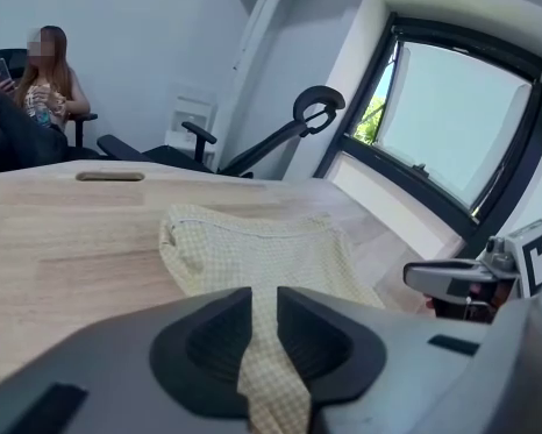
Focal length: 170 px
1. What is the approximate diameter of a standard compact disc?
A standard compact disc is approximately 12 centimetres in diameter.
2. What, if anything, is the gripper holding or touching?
The gripper appears to have a pale checked cloth between its fingers.
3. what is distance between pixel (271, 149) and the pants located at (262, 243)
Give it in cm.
29.8 cm.
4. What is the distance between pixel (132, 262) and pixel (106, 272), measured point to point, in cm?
2.8 cm.
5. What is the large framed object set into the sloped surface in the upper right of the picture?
It is a window with a dark frame.
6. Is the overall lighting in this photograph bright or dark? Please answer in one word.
Bright
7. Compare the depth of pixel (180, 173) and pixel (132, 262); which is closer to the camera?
Pixel (132, 262).
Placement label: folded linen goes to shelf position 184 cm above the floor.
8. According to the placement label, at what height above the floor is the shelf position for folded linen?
184 cm
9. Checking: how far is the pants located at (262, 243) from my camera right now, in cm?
23.7 cm.
